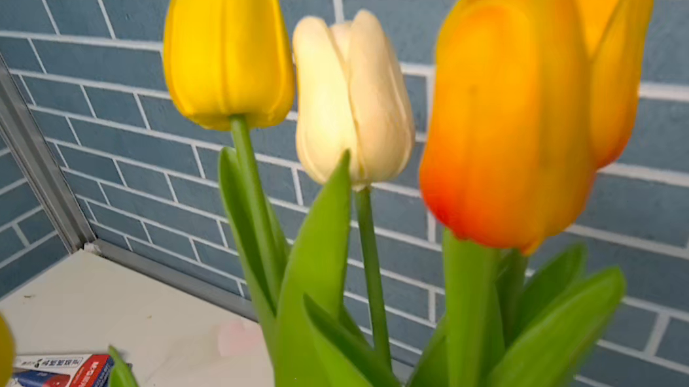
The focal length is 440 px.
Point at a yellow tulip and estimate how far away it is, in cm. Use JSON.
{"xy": [227, 47], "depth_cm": 10.6}
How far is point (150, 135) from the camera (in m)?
0.457
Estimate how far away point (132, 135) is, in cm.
47.4
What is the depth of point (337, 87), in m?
0.112
